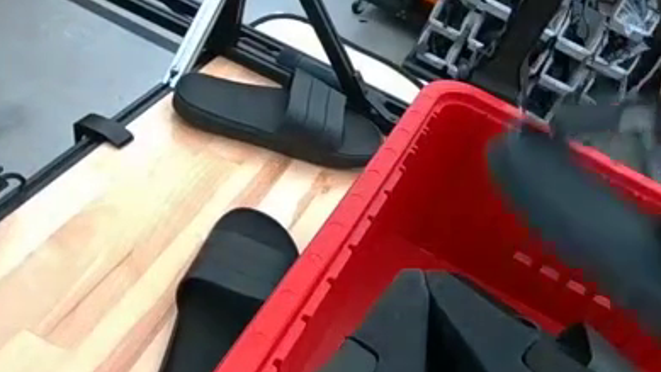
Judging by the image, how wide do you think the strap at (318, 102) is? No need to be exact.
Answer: about 3 inches
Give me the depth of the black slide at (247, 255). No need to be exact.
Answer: about 19 inches
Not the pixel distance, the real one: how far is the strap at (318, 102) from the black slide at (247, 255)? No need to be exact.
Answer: about 10 inches
